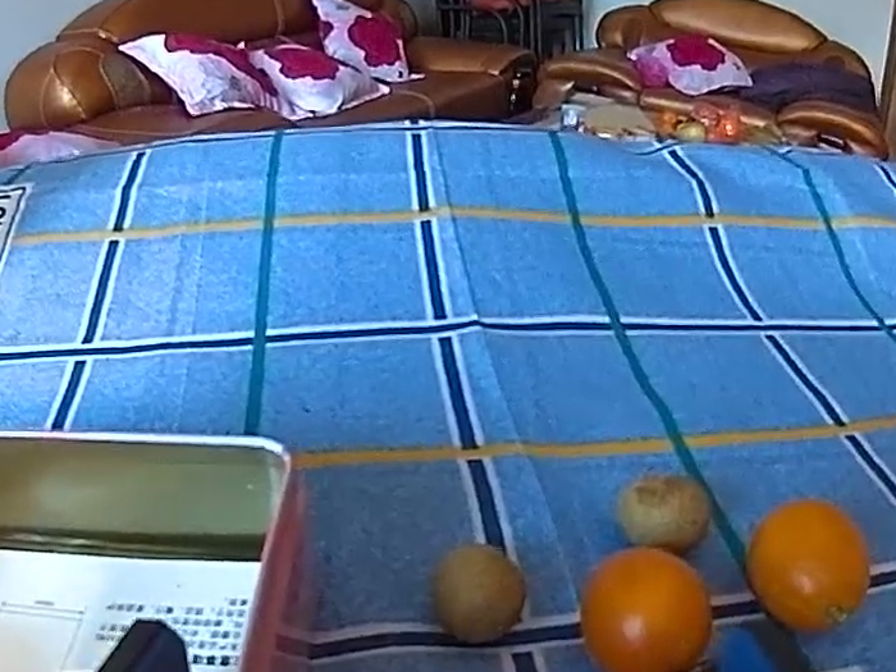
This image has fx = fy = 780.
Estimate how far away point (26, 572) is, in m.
0.212
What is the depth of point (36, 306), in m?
0.324
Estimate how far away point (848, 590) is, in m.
0.195
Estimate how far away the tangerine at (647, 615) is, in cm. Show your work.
Physical size ≈ 3.3 cm
Edges: (581, 615), (711, 615)
Size in pixels = 711 − 581 = 130 px
Depth = focal length × physical size ÷ size in pixels = 780 × 3.3 ÷ 130 = 19.8 cm
